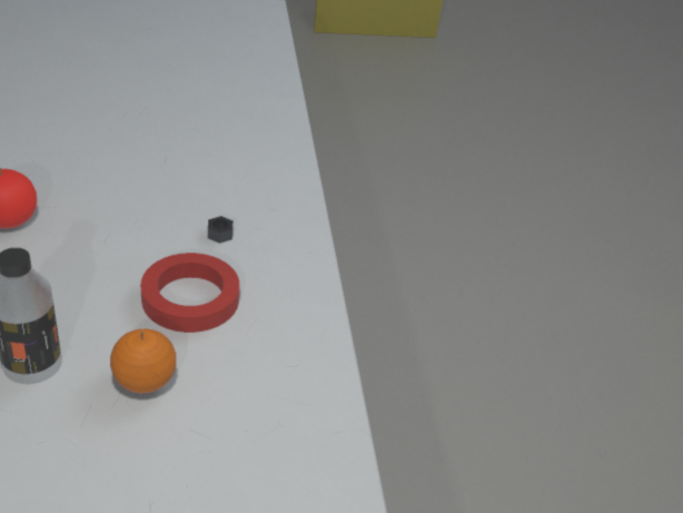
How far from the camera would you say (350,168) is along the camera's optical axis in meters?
2.613

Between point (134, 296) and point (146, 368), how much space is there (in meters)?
0.170

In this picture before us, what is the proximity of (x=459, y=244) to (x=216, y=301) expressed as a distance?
1.487 m

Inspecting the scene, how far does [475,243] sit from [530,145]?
2.027ft

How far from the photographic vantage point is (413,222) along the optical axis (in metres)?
2.431

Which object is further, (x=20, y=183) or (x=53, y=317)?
(x=20, y=183)

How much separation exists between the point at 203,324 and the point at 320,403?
166mm

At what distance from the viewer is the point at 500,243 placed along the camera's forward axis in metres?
2.398

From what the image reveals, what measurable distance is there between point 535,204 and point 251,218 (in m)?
1.604

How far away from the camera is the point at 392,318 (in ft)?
6.903

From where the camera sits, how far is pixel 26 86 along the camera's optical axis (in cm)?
133.7

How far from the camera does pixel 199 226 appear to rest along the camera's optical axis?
1108 millimetres

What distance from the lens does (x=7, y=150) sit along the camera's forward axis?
1.195 meters

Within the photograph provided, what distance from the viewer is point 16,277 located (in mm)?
802

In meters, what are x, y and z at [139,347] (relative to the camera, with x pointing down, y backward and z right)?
(0.091, -0.847, -0.202)

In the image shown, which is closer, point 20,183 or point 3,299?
point 3,299

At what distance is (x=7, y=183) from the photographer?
102.5cm

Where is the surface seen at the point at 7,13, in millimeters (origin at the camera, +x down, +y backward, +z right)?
(-432, -1525, -596)

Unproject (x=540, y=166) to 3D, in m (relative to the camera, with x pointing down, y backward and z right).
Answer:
(-0.289, -2.743, 0.638)

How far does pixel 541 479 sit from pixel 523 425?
0.143 meters
